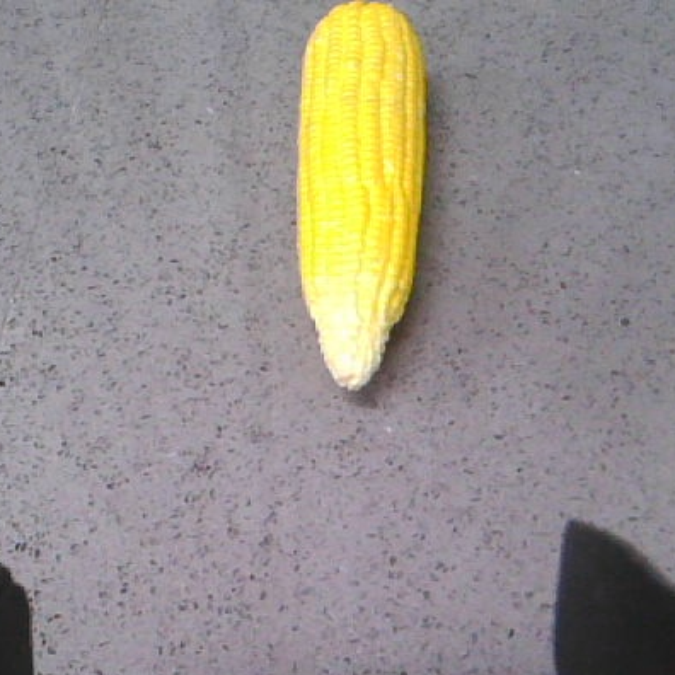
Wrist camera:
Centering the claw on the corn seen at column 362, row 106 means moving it 3 cm to the right and 6 cm up.
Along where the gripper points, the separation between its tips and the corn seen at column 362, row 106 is 24 cm.
